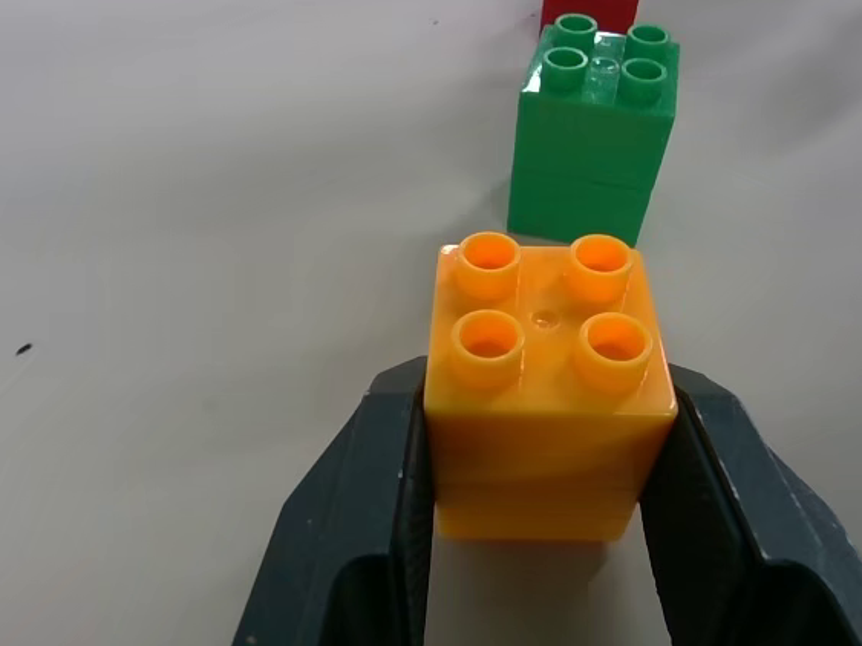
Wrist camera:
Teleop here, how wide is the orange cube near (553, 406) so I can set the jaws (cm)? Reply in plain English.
In reality, the orange cube near (553, 406) is 3.1 centimeters wide.
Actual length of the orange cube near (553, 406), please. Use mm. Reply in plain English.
End to end, the orange cube near (553, 406) spans about 45 millimeters.
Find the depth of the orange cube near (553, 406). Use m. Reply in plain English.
The depth of the orange cube near (553, 406) is 0.074 meters.
